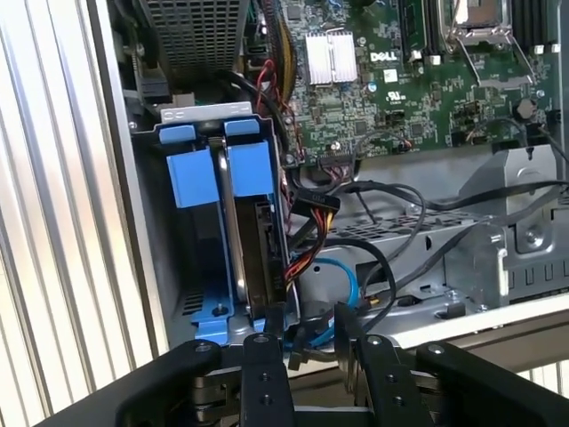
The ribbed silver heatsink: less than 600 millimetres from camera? Yes
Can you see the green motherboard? Yes
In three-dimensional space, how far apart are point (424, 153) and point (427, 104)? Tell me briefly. Looks like 48 millimetres.
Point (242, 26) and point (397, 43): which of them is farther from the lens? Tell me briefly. Point (397, 43) is further.
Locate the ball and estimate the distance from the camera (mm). I don't see a ball.
